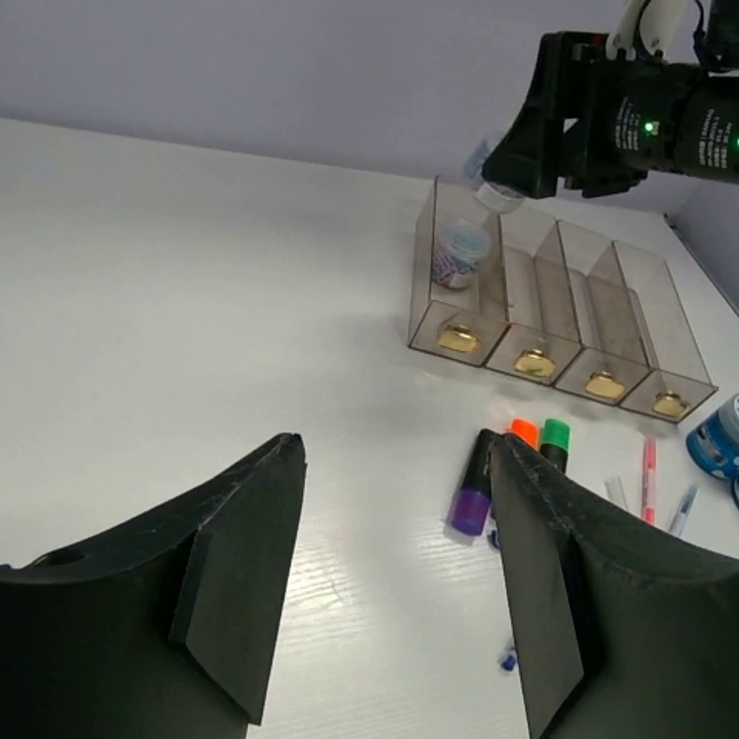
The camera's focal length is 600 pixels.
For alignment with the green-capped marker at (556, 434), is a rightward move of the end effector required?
yep
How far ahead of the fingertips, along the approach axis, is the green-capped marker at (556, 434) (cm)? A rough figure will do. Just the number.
22
